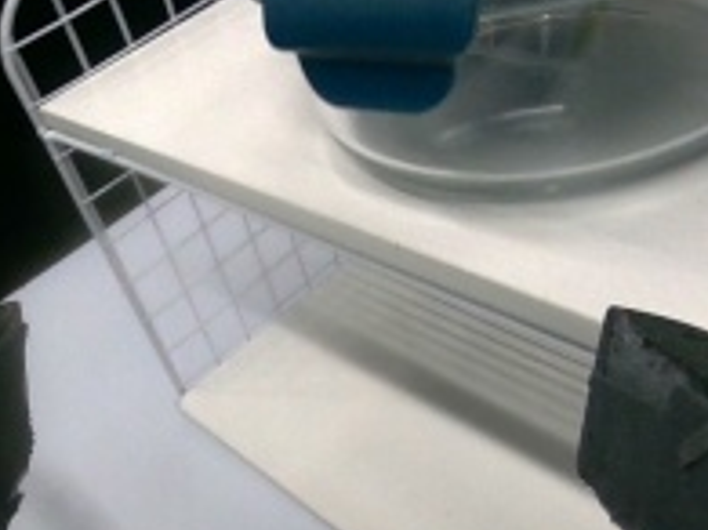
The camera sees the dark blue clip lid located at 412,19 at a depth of 6.3 in.
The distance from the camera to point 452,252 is 7.5 in.
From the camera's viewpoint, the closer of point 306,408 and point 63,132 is point 63,132.
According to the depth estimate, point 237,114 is 10.8 in from the camera.
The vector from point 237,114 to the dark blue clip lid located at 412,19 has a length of 4.9 in.
